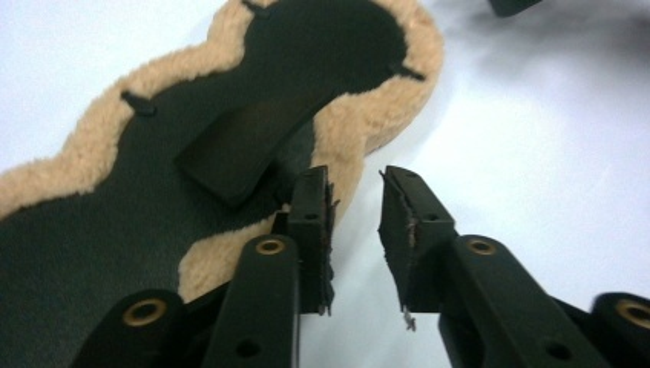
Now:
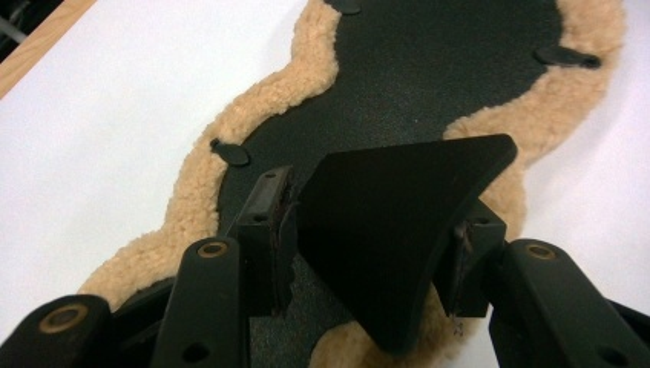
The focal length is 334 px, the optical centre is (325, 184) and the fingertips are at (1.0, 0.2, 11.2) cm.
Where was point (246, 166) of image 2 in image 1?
[151, 116]
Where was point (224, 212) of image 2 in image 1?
[125, 148]
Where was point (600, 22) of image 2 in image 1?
[427, 53]
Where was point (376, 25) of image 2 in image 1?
[280, 29]
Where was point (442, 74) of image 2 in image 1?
[321, 69]
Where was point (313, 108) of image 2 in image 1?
[218, 80]
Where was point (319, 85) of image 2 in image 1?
[226, 62]
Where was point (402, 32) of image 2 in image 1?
[298, 38]
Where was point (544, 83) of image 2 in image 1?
[388, 85]
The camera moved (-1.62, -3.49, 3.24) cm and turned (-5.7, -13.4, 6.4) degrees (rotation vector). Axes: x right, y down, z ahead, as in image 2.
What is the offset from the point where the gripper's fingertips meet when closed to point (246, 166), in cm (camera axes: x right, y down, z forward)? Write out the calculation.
In image 1: (151, 116)
Lens distortion: small
With the camera's turn undone = (151, 116) rotated by (5.7, 13.4, -6.4) degrees = (231, 103)
Disparity in y = 103 - 166 = -63 px
Pixels from centre = 103 - 184 = -81 px
Depth = (focal length × move down - pixels from centre × move ahead) / disparity = (334 × (-3.49) - (-81) × 3.24) / (-63) = (-1165.66 - (-262.44)) / (-63) = -903.22 / (-63) = 14.3 cm
Right of the camera = (x - centre x) × depth / focal length = (246 - 325) × 14.3 / 334 = -3.4 cm
Down from the camera = (y - centre y) × depth / focal length = (166 - 184) × 14.3 / 334 = -0.8 cm
From the fingertips = (right, down, depth) - fingertips = (-3.4, -0.8, 14.3) - (1.0, 0.2, 11.2) = (-4.4, -1.0, 3.1) cm
Between the fingers? no
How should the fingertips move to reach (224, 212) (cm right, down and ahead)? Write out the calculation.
In image 1: (125, 148)
Lens distortion: small
With the camera's turn undone = (125, 148) rotated by (5.7, 13.4, -6.4) degrees = (214, 136)
Disparity in y = 136 - 212 = -76 px
Pixels from centre = 136 - 184 = -48 px
Depth = (focal length × move down - pixels from centre × move ahead) / disparity = (334 × (-3.49) - (-48) × 3.24) / (-76) = (-1165.66 - (-155.52)) / (-76) = -1010.14 / (-76) = 13.3 cm
Right of the camera = (x - centre x) × depth / focal length = (224 - 325) × 13.3 / 334 = -4.0 cm
Down from the camera = (y - centre y) × depth / focal length = (212 - 184) × 13.3 / 334 = 1.1 cm
From the fingertips = (right, down, depth) - fingertips = (-4.0, 1.1, 13.3) - (1.0, 0.2, 11.2) = (-5.0, 0.9, 2.1) cm
Between the fingers? no
